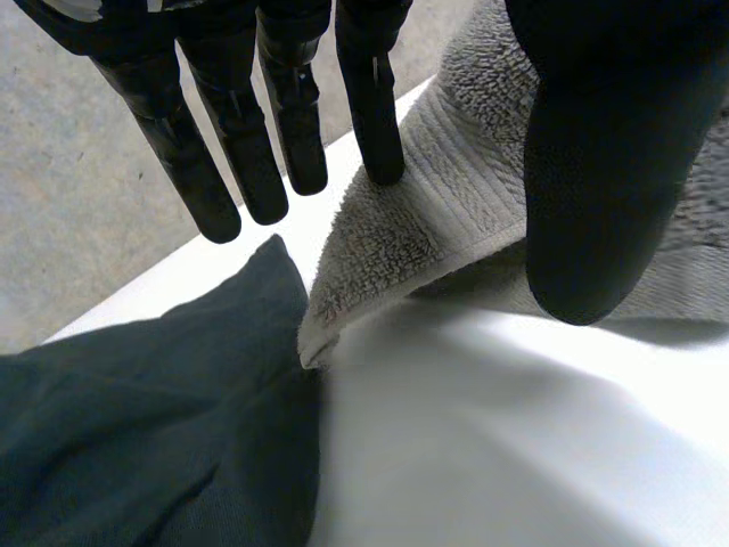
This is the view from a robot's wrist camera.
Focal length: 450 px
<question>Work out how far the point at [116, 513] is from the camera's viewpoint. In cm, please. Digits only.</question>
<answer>11.9</answer>
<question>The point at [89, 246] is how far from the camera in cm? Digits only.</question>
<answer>54.5</answer>
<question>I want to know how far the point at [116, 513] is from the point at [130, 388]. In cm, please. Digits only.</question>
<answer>7.0</answer>
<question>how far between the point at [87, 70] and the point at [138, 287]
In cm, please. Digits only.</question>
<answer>25.6</answer>
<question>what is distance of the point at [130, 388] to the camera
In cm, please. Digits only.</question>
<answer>18.0</answer>
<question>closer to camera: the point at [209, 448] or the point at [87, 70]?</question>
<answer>point at [209, 448]</answer>
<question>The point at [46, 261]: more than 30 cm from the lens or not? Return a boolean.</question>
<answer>true</answer>
